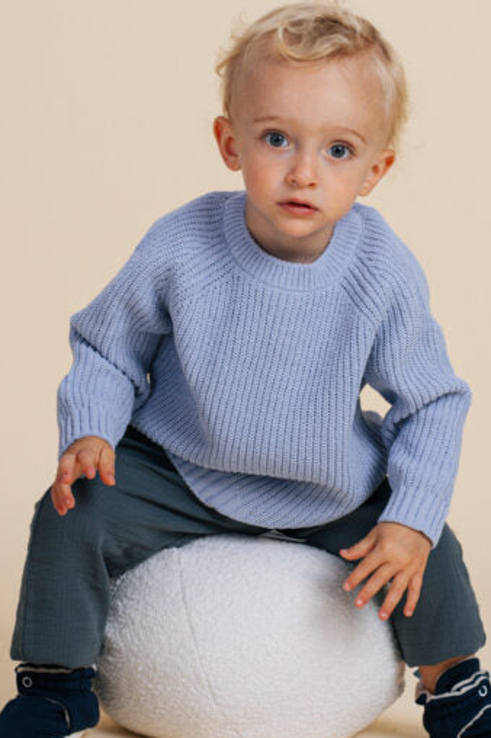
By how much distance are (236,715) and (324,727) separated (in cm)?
15

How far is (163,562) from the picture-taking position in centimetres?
316

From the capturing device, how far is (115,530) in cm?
315

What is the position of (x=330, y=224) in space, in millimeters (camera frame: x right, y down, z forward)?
(139, -236, 3160)

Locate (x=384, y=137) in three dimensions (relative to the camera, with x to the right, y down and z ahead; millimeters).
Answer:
(225, -376, 3135)

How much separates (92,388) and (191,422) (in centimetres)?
17

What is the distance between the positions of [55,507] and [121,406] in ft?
0.69

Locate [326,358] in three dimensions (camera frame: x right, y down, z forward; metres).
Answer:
(0.13, -0.02, 3.18)

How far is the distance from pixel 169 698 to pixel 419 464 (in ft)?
1.79

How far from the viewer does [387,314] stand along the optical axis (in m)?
3.19

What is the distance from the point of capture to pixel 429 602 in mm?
3186

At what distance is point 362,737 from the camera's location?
10.8ft

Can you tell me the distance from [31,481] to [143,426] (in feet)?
5.17

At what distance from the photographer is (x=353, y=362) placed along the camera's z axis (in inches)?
125

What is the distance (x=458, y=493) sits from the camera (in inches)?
191

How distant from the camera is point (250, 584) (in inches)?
121

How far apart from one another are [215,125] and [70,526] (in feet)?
2.28

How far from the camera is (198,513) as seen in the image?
10.6 ft
